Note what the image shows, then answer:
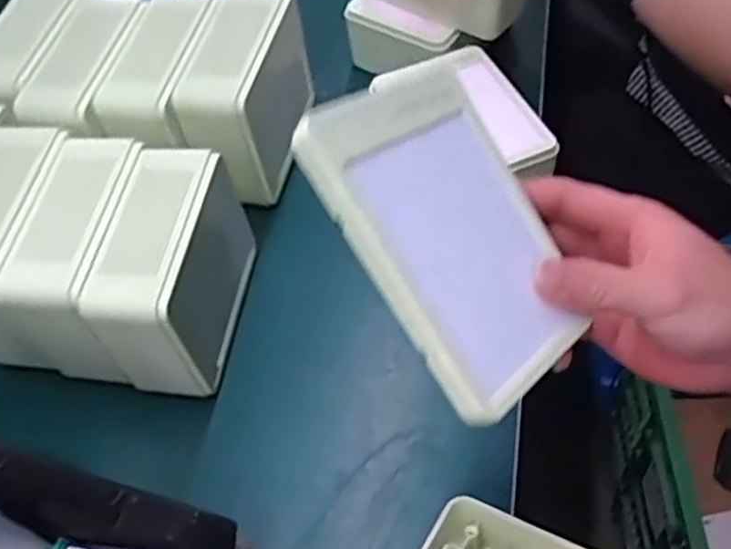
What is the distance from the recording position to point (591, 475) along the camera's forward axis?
44.39 inches

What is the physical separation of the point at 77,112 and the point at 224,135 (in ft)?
0.32

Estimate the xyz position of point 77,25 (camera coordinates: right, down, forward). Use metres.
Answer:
(-0.210, -0.177, 0.601)

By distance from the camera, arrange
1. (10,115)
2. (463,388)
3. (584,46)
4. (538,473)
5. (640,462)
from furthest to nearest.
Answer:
(538,473)
(640,462)
(584,46)
(10,115)
(463,388)

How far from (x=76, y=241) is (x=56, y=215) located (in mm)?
29

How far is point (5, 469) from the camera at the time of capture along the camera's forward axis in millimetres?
363

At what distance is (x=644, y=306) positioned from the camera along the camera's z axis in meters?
0.32

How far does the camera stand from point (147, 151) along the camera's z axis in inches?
20.10

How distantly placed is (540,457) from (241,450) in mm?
772

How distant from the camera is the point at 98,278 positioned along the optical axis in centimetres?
44.4

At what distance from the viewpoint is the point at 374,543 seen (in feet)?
1.41

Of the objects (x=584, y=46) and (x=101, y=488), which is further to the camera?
(x=584, y=46)

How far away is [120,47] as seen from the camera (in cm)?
58.3

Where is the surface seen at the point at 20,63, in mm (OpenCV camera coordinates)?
(-244, -145, 580)

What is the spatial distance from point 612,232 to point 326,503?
24.4 centimetres

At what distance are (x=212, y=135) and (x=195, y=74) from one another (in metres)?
0.04

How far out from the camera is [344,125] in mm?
287

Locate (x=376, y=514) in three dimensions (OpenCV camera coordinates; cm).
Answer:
(0.8, 15.3, 44.0)

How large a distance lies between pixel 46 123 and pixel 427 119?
338 millimetres

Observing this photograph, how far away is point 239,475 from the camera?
0.48m

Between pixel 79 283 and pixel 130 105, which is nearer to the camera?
pixel 79 283

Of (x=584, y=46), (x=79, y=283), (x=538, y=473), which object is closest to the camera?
(x=79, y=283)
